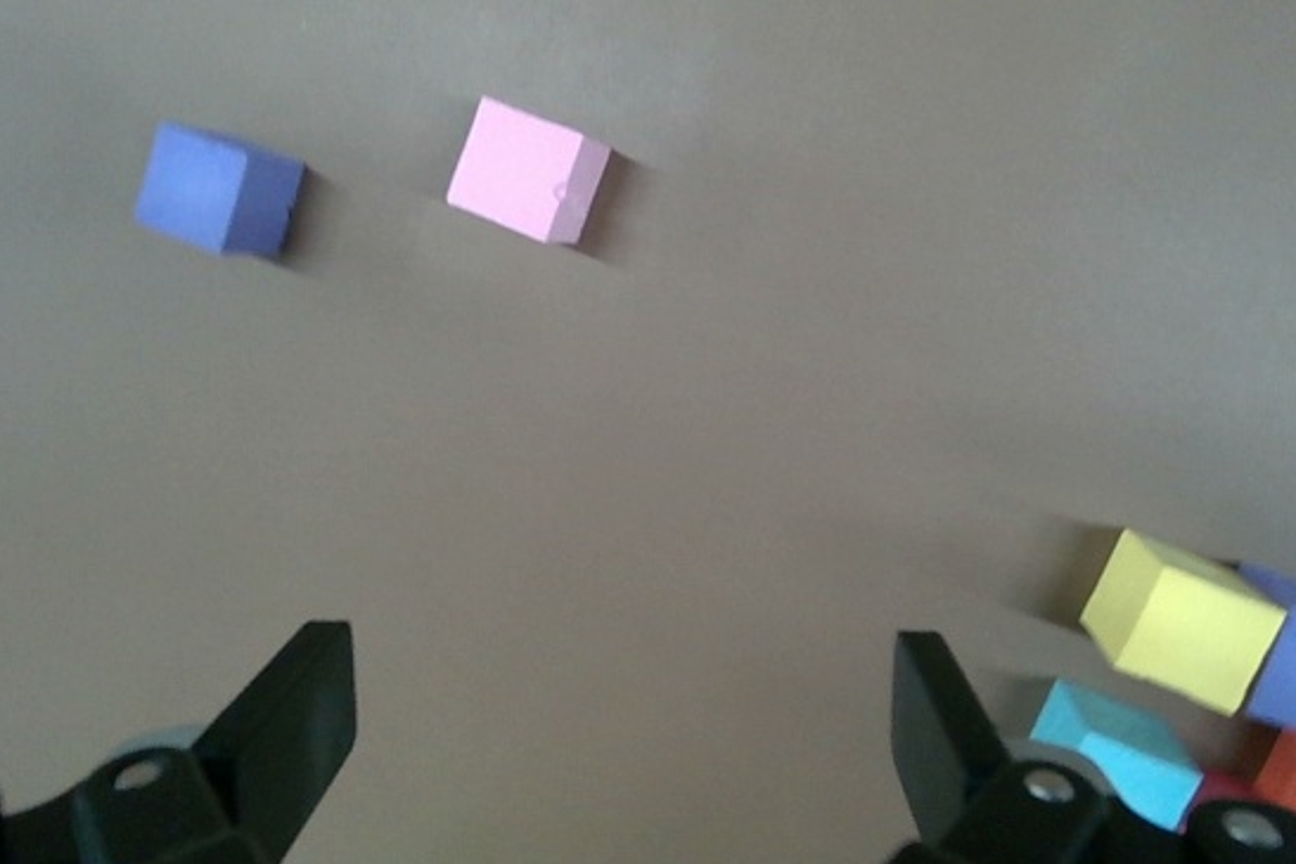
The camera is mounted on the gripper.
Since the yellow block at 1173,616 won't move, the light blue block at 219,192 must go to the right in the image to meet it.
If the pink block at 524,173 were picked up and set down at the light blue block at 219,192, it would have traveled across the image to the left.
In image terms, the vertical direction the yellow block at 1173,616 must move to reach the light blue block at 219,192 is up.
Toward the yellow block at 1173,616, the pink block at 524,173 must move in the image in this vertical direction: down.
